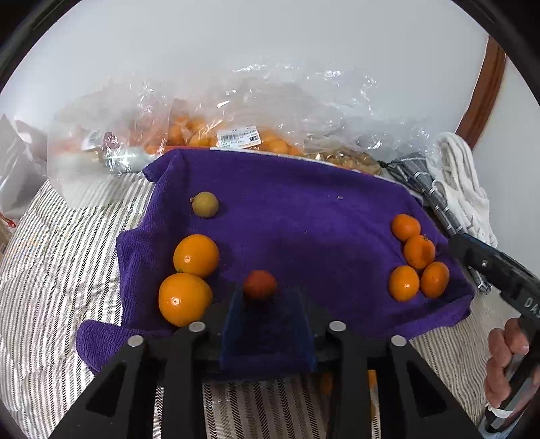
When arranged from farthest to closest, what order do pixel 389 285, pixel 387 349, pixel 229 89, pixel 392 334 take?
pixel 229 89, pixel 389 285, pixel 392 334, pixel 387 349

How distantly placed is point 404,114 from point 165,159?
0.468m

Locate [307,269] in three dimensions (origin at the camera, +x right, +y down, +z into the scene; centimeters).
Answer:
(3.3, 3.0, 16.8)

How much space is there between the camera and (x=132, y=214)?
172 millimetres

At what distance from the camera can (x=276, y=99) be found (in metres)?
0.268

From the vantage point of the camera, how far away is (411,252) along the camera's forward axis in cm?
18.7

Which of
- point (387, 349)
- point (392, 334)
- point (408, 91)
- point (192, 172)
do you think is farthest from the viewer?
point (408, 91)

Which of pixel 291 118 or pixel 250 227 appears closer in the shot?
pixel 250 227

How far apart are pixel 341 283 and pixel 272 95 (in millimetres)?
279

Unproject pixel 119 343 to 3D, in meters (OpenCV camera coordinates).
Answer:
(-0.068, 0.051, 0.067)

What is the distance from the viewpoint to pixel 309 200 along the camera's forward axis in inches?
9.21

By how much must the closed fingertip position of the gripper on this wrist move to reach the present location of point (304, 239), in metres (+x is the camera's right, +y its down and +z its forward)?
(0.035, -0.029, 0.060)

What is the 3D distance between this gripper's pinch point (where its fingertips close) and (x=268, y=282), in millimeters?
16

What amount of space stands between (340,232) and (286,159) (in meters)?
0.102

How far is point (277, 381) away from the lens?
10.8 cm

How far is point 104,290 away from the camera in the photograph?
11.9 centimetres

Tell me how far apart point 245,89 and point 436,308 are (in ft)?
1.266

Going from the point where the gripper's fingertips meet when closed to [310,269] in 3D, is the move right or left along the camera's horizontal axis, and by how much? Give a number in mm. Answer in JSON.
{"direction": "right", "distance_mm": 36}

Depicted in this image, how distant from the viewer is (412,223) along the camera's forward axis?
209mm

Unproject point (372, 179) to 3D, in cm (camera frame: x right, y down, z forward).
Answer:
(14.8, -7.6, 25.9)

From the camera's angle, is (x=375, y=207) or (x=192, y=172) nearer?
(x=192, y=172)

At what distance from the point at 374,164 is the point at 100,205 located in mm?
427

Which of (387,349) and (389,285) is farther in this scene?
(389,285)

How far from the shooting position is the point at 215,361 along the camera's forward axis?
6.2 cm

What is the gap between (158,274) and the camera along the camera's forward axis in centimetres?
11.4

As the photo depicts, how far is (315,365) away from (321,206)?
191 mm

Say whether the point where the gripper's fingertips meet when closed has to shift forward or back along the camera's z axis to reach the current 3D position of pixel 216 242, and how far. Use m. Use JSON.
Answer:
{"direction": "forward", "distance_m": 0.036}
